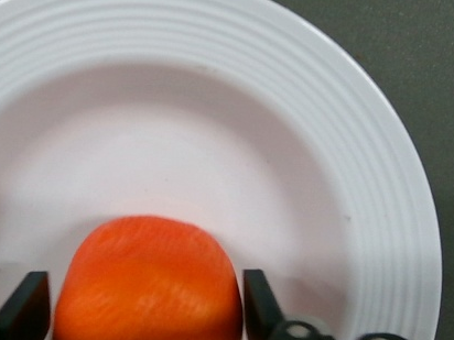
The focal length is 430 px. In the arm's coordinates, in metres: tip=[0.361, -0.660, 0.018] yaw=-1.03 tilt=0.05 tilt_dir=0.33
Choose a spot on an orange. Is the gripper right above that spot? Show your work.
Orange: pixel (146, 308)
Going straight down, the gripper lands at: (147, 305)
Gap right in the image ~ 0.003 m
Gap up in the image ~ 0.016 m
Image right, in the arm's axes = (cos(yaw), sin(yaw)) = (cos(-1.03), sin(-1.03)) = (0.515, -0.857)
Image up, in the arm's axes = (-sin(yaw), cos(yaw)) = (0.857, 0.515)
Move = gap right * image right + gap up * image up = 0.003 * (0.515, -0.857) + 0.016 * (0.857, 0.515) = (0.015, 0.006) m
New position = tip + move = (0.361, -0.660) + (0.015, 0.006) = (0.376, -0.654) m
Length of the move = sqrt(0.015**2 + 0.006**2) = 0.016 m
Lined up (within 0.02 m)? 0.016 < 0.02, so yes
